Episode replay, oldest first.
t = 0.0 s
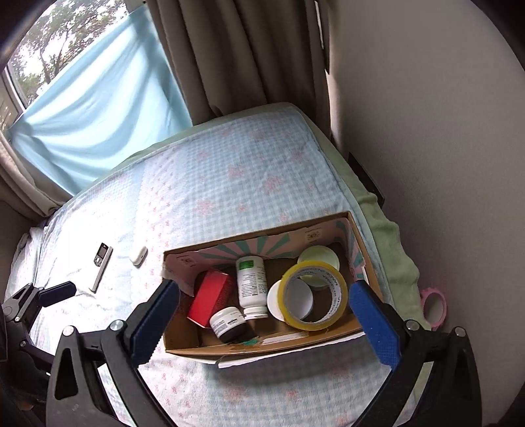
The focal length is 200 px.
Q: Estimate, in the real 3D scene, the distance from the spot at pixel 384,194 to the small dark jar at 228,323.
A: 59.1 cm
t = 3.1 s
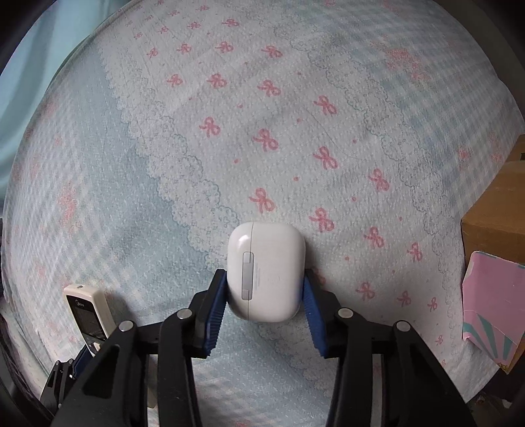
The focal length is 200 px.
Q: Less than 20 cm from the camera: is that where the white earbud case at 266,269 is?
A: yep
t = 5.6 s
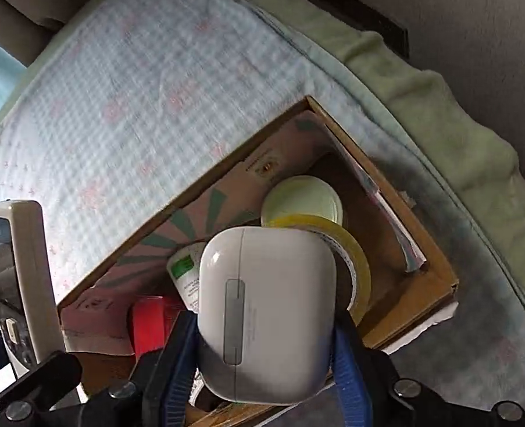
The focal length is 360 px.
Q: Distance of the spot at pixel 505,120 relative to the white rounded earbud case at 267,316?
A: 52.7 cm
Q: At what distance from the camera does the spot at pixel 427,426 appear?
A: 6.0 cm
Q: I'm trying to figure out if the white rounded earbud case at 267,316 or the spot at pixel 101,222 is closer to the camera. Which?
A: the white rounded earbud case at 267,316
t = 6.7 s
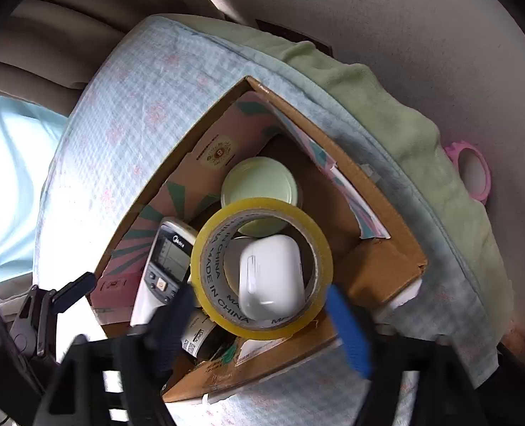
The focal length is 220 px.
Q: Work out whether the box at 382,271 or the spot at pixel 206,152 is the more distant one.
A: the spot at pixel 206,152
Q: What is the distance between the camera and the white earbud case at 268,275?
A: 14.0 cm
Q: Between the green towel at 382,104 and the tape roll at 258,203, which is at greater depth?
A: the green towel
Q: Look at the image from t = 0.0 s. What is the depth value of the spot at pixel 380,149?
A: 50.5 cm
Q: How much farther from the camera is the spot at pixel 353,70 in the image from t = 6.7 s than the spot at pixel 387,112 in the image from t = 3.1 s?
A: 10.0 cm
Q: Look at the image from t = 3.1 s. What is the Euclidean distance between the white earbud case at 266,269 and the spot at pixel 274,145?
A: 7.5 cm
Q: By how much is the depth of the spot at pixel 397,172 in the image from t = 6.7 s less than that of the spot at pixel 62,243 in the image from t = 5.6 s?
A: 26.8 cm
